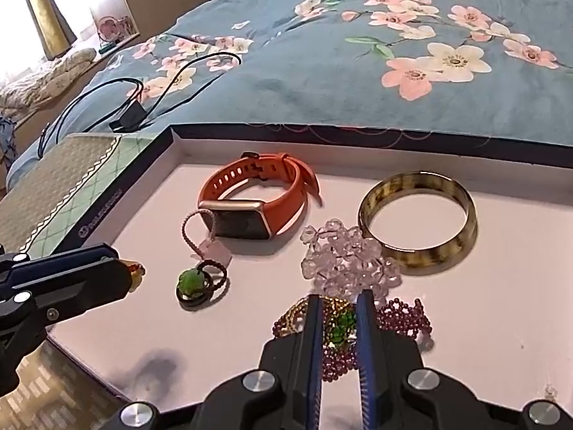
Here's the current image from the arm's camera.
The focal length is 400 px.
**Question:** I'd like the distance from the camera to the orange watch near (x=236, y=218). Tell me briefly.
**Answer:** It's about 21.3cm away.

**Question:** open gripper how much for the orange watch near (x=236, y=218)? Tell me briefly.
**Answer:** Around 6.6cm across.

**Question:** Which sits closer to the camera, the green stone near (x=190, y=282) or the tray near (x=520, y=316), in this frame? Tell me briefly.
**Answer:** Pretty sure it's the tray.

